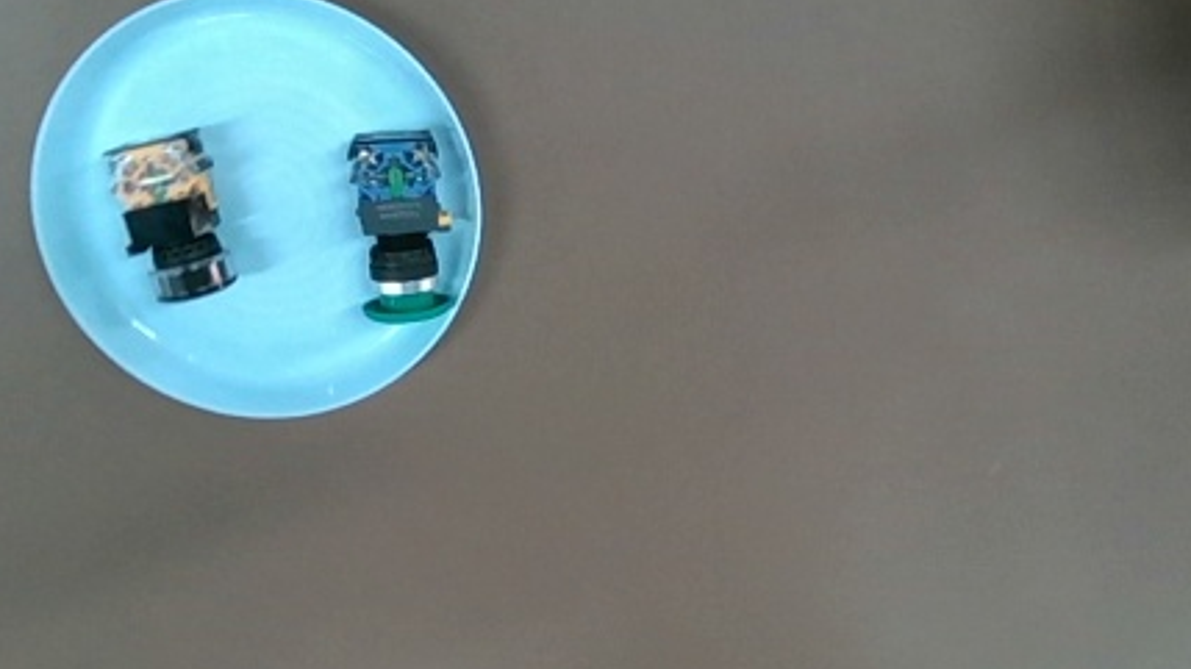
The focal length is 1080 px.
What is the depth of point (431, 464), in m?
0.515
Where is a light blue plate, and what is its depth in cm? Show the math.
Location: (281, 76)
Opposite edges: (161, 391), (349, 16)
Apparent size = sqrt((349 - 161)**2 + (391 - 16)**2) = 419 px
Actual size ~ 18.3 cm
Depth = focal length * actual size / apparent size = 1080 * 18.3 / 419 = 47.2 cm
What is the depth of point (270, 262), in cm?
47.4
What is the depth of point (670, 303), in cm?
49.8
